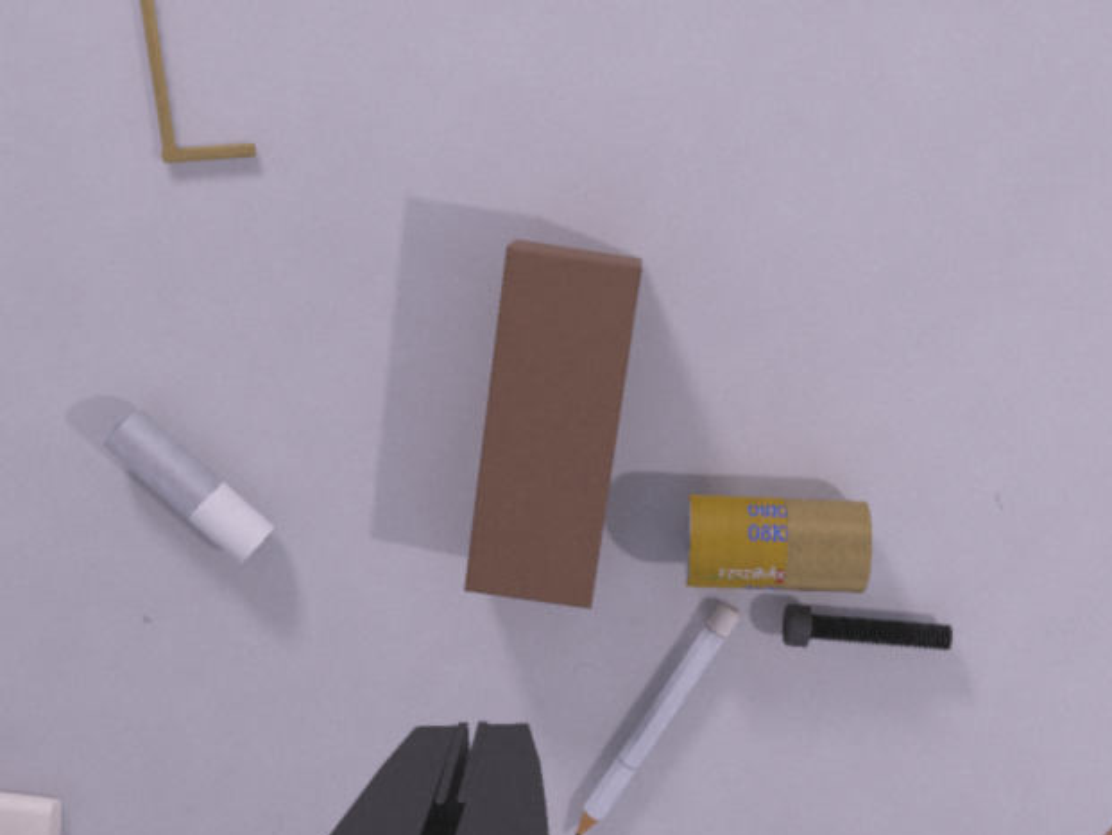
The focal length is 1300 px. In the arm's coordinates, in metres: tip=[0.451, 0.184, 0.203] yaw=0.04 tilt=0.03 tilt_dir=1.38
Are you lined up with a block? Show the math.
Block: pixel (552, 421)
Going straight down, the gripper lands at: (568, 422)
Gap right in the image ≈ -0.004 m
Gap up in the image ≈ 0.000 m
Image right, in the arm's axes = (cos(yaw), sin(yaw)) = (cos(0.04), sin(0.04)) = (0.999, 0.040)
Image up, in the arm's axes = (-sin(yaw), cos(yaw)) = (-0.040, 0.999)
Move = gap right * image right + gap up * image up = -0.004 * (0.999, 0.040) + 0.000 * (-0.040, 0.999) = (-0.004, 0.000) m
Goal = tip + move = (0.451, 0.184) + (-0.004, 0.000) = (0.447, 0.184) m
Length of the move = sqrt((-0.004)^2 + 0.000^2) = 0.004 m
Lined up (within 0.02 m)? 0.004 < 0.02, so yes
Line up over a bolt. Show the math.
Bolt: pixel (860, 629)
Going straight down, the gripper lands at: (568, 422)
Gap right in the image ≈ 0.080 m
Gap up in the image ≈ -0.068 m
Image right, in the arm's axes = (cos(yaw), sin(yaw)) = (cos(0.04), sin(0.04)) = (0.999, 0.040)
Image up, in the arm's axes = (-sin(yaw), cos(yaw)) = (-0.040, 0.999)
Move = gap right * image right + gap up * image up = 0.080 * (0.999, 0.040) + (-0.068) * (-0.040, 0.999) = (0.083, -0.065) m
Goal = tip + move = (0.451, 0.184) + (0.083, -0.065) = (0.534, 0.119) m
Length of the move = sqrt(0.083^2 + (-0.065)^2) = 0.105 m
Lined up before moving (within 0.02 m)? 0.105 >= 0.02, so no
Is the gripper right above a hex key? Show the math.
Hex key: pixel (163, 104)
Going straight down, the gripper lands at: (568, 422)
Gap right in the image ≈ -0.105 m
Gap up in the image ≈ 0.084 m
Image right, in the arm's axes = (cos(yaw), sin(yaw)) = (cos(0.04), sin(0.04)) = (0.999, 0.040)
Image up, in the arm's axes = (-sin(yaw), cos(yaw)) = (-0.040, 0.999)
Move = gap right * image right + gap up * image up = -0.105 * (0.999, 0.040) + 0.084 * (-0.040, 0.999) = (-0.108, 0.080) m
Goal = tip + move = (0.451, 0.184) + (-0.108, 0.080) = (0.343, 0.264) m
Length of the move = sqrt((-0.108)^2 + 0.080^2) = 0.134 m
Lined up (within 0.02 m)? 0.134 >= 0.02, so no
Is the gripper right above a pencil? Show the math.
Pencil: pixel (658, 715)
Going straight down, the gripper lands at: (568, 422)
Gap right in the image ≈ 0.021 m
Gap up in the image ≈ -0.094 m
Image right, in the arm's axes = (cos(yaw), sin(yaw)) = (cos(0.04), sin(0.04)) = (0.999, 0.040)
Image up, in the arm's axes = (-sin(yaw), cos(yaw)) = (-0.040, 0.999)
Move = gap right * image right + gap up * image up = 0.021 * (0.999, 0.040) + (-0.094) * (-0.040, 0.999) = (0.025, -0.093) m
Goal = tip + move = (0.451, 0.184) + (0.025, -0.093) = (0.476, 0.091) m
Length of the move = sqrt(0.025^2 + (-0.093)^2) = 0.096 m
Lined up (within 0.02 m)? 0.096 >= 0.02, so no
